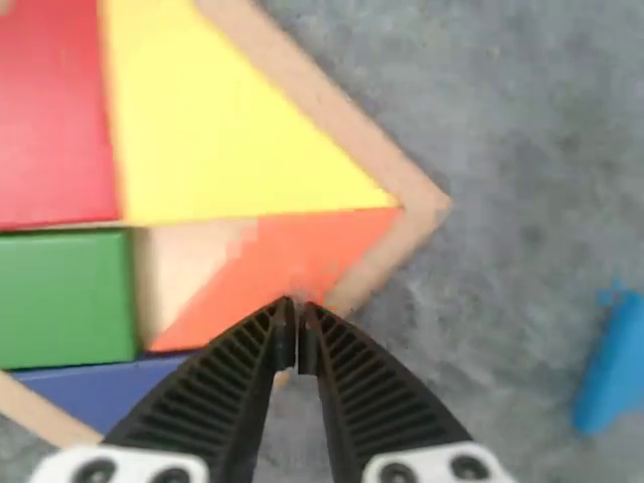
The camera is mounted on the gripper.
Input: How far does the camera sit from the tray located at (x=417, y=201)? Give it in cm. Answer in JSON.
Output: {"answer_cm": 12.2}
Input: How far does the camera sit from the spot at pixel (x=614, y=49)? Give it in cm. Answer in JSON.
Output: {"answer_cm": 12.8}
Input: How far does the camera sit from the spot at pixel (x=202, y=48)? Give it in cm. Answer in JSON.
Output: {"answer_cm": 10.7}
